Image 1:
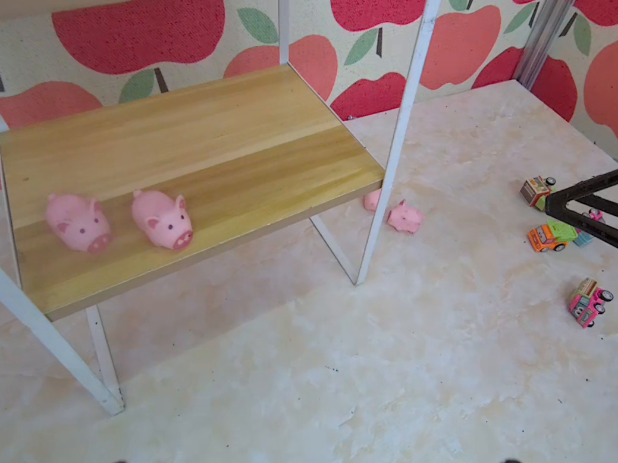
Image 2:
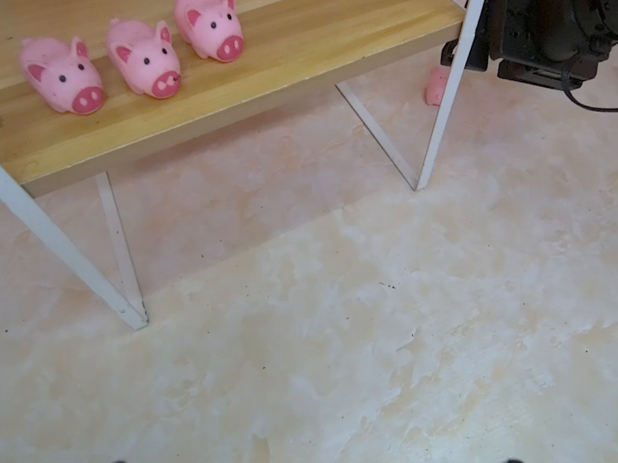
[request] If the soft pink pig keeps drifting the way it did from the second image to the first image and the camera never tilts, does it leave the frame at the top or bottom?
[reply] Bottom.
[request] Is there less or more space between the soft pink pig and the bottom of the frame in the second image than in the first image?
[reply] More.
